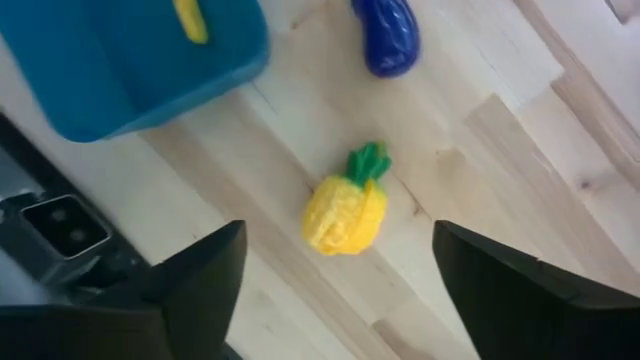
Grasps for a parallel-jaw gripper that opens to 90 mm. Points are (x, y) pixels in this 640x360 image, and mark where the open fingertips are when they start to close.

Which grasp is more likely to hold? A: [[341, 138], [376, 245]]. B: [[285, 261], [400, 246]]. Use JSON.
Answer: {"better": "A", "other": "slips"}

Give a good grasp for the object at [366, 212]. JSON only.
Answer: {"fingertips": [[308, 168], [394, 215]]}

